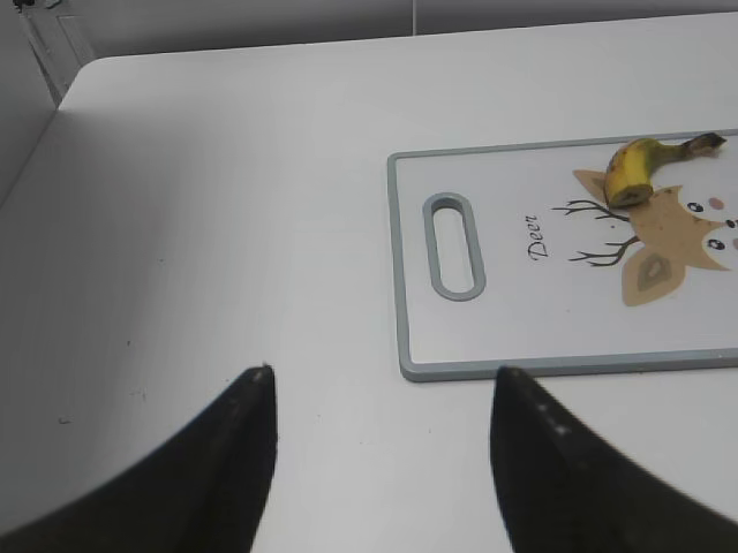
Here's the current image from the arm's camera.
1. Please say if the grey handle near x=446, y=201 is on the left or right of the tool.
right
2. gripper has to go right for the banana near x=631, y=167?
yes
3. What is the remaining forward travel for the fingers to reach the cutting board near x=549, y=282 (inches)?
around 11.1 in
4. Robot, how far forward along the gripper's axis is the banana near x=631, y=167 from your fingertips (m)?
around 0.343 m
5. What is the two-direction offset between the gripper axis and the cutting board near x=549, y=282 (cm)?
12.5 cm to the right, 8.8 cm down
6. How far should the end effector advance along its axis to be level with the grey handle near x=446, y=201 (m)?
around 0.362 m
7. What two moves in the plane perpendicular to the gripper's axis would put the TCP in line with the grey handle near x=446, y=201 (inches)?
2.3 in to the right, 1.9 in down
